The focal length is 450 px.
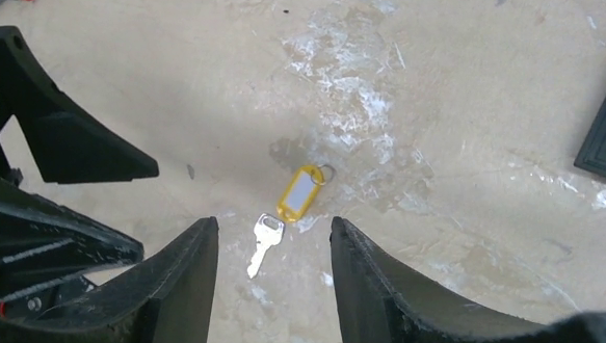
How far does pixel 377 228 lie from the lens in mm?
324

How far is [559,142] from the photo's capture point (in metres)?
0.284

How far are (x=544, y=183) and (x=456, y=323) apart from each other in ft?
0.832

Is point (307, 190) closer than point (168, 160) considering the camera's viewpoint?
Yes

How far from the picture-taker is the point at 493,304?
0.293m

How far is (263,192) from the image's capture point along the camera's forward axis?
1.184ft

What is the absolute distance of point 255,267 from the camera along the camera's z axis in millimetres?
360

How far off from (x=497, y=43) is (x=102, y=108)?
13.89 inches

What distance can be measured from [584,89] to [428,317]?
0.880 feet

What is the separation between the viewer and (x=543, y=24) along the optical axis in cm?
29.1

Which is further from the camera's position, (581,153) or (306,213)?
(306,213)

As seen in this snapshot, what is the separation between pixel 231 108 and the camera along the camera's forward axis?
0.377 metres

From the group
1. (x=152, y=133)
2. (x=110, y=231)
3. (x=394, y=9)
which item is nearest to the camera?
(x=110, y=231)

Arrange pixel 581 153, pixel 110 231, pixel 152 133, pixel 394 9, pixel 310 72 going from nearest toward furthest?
pixel 110 231
pixel 581 153
pixel 394 9
pixel 310 72
pixel 152 133

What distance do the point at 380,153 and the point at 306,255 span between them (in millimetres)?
95

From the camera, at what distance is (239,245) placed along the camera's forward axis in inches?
14.45

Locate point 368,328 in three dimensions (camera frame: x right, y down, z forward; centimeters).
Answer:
(1.3, 3.2, 9.2)

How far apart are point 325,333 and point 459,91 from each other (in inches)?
7.70

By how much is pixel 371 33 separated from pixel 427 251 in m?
0.160

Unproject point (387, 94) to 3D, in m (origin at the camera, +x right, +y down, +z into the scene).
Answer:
(0.059, -0.055, 0.327)

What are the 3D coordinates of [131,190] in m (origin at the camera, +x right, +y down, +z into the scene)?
(-0.162, 0.018, 0.414)

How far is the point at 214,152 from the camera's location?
15.00 inches

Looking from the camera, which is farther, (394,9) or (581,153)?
(394,9)
